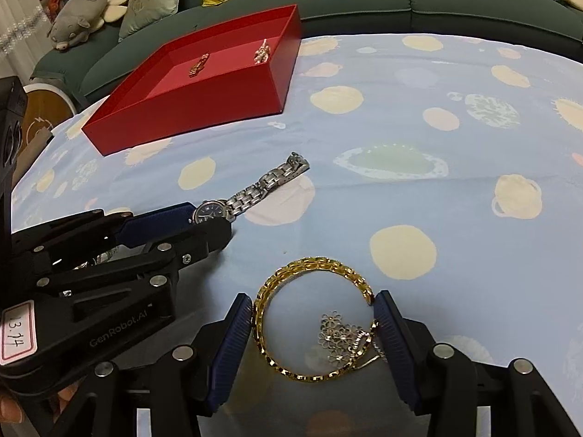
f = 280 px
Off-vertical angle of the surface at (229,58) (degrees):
89
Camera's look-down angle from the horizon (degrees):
52
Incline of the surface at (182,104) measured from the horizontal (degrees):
89
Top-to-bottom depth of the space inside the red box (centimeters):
4.8
